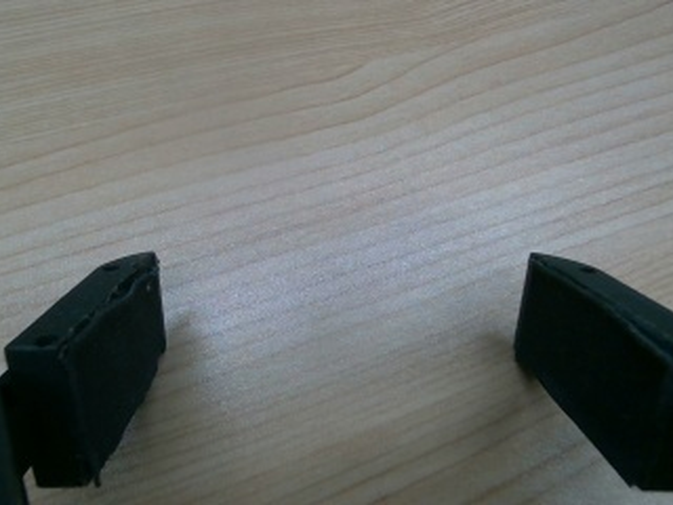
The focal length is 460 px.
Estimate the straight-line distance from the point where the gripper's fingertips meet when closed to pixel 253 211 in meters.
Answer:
0.03

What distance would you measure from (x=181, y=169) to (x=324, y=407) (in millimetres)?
73

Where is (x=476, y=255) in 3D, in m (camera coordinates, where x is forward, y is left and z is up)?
(0.116, -0.034, -0.001)

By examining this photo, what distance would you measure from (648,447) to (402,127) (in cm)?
9.6

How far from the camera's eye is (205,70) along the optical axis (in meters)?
0.14

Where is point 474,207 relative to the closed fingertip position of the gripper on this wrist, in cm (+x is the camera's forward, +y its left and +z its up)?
(0.9, -3.7, 1.9)

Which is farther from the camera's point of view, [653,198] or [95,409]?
[653,198]

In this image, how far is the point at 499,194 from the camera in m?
0.13

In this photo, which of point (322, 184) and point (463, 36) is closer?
point (322, 184)

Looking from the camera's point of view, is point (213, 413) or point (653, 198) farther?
point (653, 198)

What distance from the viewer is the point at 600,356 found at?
7.4 centimetres

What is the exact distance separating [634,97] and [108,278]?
15.7 centimetres

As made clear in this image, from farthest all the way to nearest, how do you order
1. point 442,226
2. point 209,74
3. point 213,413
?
1. point 209,74
2. point 442,226
3. point 213,413

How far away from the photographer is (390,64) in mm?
148

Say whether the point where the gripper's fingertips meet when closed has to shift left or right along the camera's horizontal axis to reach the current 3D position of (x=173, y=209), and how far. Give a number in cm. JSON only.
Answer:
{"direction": "left", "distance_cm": 4.2}

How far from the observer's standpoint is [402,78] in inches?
5.71

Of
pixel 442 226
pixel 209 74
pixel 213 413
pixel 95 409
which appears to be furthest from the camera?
pixel 209 74

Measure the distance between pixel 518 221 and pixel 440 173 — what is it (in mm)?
24

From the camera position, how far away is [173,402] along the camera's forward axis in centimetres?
9.4

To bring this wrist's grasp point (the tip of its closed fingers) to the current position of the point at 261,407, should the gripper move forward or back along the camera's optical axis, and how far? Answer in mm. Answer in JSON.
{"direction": "back", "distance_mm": 19}

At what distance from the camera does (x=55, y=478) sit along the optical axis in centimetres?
6.1

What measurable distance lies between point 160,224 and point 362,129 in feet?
0.21

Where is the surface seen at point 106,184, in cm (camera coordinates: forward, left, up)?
(11.8, 6.2, 1.9)

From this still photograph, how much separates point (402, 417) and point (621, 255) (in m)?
0.07

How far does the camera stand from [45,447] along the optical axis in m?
0.06

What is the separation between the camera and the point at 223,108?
0.439ft

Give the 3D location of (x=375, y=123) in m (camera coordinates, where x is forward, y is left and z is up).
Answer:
(0.135, -0.011, 0.038)
